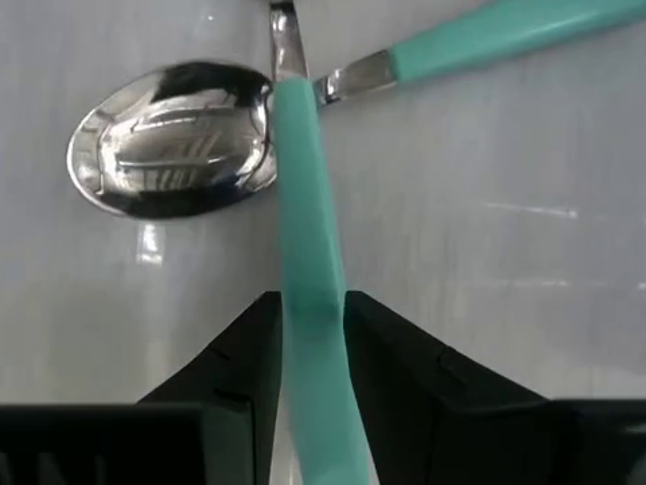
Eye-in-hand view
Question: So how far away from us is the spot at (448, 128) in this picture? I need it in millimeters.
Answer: 135

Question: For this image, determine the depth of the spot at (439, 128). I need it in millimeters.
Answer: 134

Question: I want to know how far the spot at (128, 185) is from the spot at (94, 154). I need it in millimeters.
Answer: 12

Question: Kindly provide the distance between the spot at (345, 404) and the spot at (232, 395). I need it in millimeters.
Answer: 61

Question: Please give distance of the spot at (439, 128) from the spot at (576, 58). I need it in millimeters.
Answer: 50

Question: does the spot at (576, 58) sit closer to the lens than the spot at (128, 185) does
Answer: no

